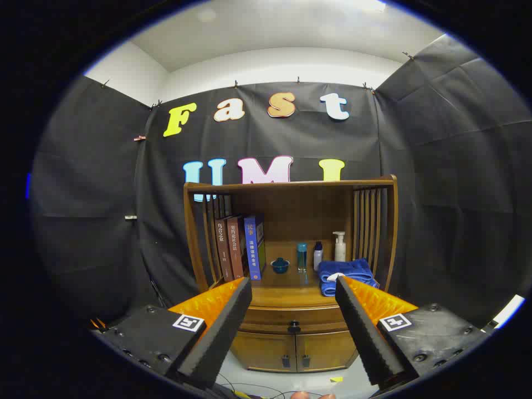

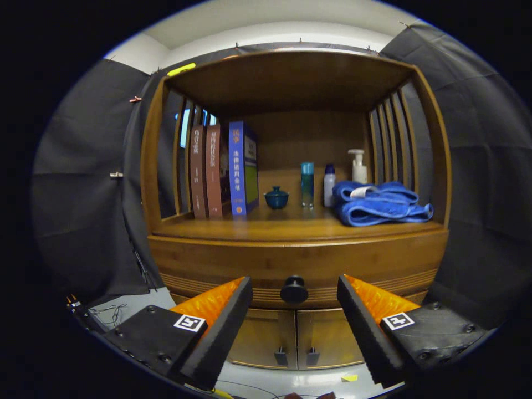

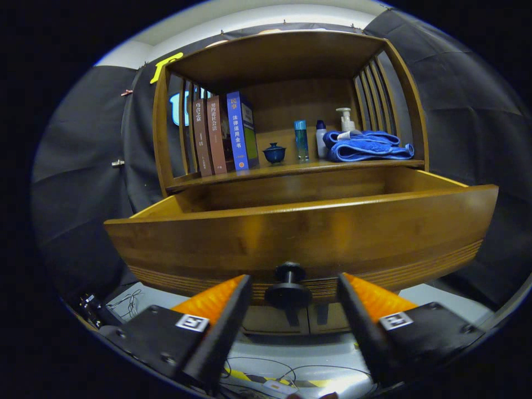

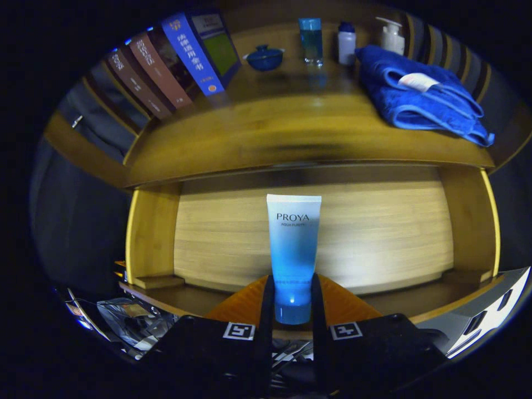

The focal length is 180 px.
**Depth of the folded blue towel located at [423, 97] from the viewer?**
94 millimeters.

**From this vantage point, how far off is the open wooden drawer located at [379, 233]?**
214 millimeters.

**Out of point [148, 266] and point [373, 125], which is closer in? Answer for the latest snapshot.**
Point [373, 125].

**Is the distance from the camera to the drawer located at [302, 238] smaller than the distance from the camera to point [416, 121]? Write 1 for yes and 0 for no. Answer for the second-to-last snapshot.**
1

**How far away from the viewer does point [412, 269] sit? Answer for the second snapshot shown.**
203 millimeters.

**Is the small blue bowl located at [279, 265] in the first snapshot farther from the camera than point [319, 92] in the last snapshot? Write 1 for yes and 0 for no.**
1

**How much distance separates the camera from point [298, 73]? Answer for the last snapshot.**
223 millimeters.

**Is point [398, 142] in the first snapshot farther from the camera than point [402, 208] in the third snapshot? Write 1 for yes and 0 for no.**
1

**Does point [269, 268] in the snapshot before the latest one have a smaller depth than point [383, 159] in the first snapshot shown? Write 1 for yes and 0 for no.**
1

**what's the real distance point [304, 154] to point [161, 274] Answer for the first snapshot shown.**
1475 millimeters.

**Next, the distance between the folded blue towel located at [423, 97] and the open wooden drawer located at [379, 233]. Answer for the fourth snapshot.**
211 millimeters.

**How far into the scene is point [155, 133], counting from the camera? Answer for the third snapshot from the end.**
286 millimeters.

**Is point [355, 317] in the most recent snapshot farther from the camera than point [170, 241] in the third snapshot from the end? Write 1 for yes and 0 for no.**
0

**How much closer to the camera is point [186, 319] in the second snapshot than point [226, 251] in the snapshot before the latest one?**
96 millimeters.

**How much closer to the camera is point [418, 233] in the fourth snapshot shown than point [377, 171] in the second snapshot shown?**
303 millimeters.

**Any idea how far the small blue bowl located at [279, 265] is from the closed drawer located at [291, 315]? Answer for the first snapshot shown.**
259 millimeters.

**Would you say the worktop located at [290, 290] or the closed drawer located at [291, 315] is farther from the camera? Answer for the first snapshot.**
The worktop.

